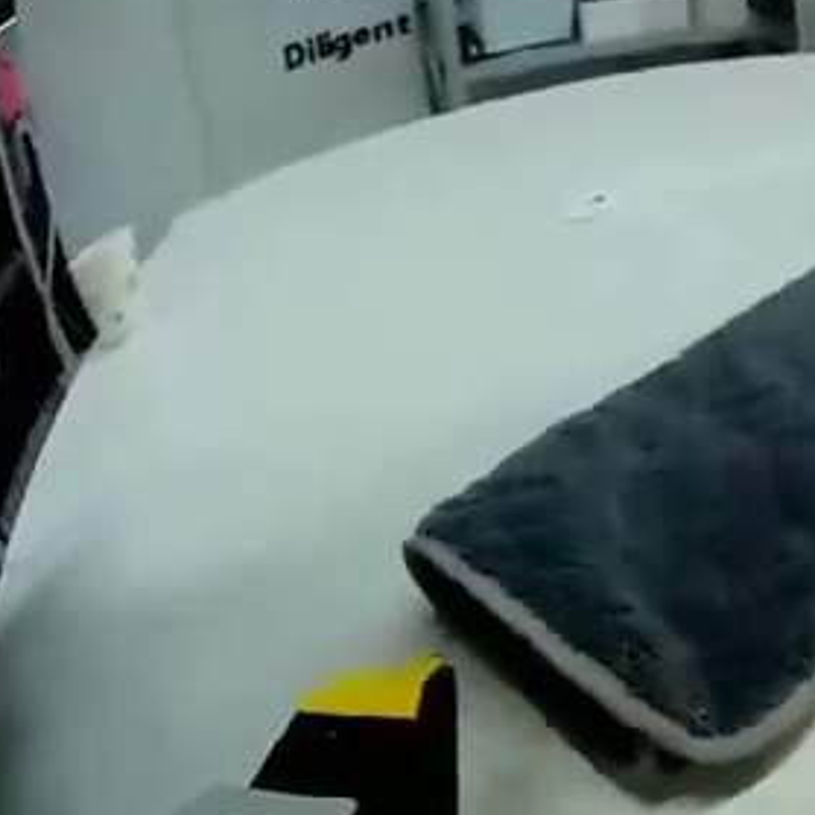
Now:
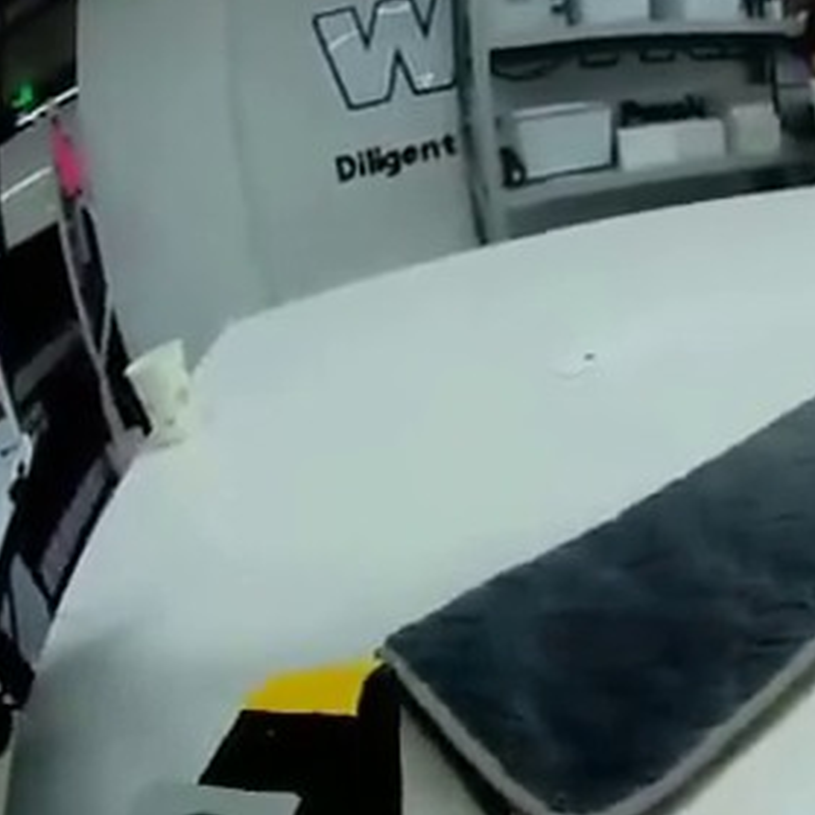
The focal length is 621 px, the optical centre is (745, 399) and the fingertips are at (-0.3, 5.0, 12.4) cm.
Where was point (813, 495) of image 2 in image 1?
out of view
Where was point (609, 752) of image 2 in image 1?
[747, 641]
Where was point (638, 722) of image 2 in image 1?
[775, 600]
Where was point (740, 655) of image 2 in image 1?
out of view
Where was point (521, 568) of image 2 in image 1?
[580, 417]
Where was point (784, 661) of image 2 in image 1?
out of view
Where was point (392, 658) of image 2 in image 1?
[433, 550]
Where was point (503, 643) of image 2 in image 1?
[582, 511]
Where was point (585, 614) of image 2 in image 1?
[678, 470]
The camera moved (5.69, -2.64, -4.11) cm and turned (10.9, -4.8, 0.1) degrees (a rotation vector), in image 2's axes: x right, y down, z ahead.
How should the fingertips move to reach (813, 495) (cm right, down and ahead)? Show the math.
Same point in image 1: out of view, so can't triangulate
Depth by eye ≈ 29.5 cm
Right of the camera = (x - centre x) * depth / focal length = (813 - 745) * 29.5 / 621 = 3.2 cm
Down from the camera = (y - centre y) * depth / focal length = (495 - 399) * 29.5 / 621 = 4.6 cm
From the fingertips = (right, down, depth) - fingertips = (3.2, 4.6, 29.5) - (-0.3, 5.0, 12.4) = (3.5, -0.4, 17.1) cm
Between the fingers? no
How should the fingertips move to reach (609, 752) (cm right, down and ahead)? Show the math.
Same point in image 1: (747, 641)
Lens distortion: too large to triangulate
Depth by eye ≈ 17.3 cm
Right of the camera ≈ -4.4 cm
Down from the camera ≈ 11.3 cm
From the fingertips = (right, down, depth) - fingertips = (-4.4, 11.3, 17.3) - (-0.3, 5.0, 12.4) = (-4.1, 6.3, 4.9) cm
Between the fingers? no
